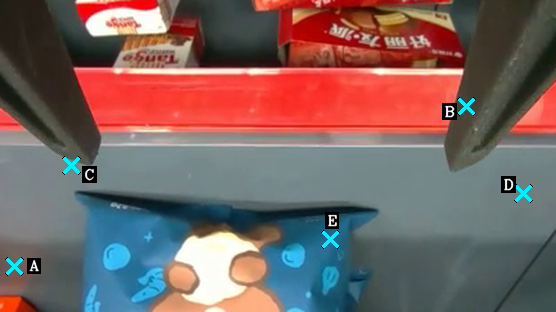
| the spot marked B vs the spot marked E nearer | the spot marked B |
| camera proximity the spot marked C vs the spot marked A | the spot marked C |
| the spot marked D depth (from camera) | 0.312 metres |
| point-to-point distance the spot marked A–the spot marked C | 0.168 metres |
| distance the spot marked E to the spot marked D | 0.141 metres |
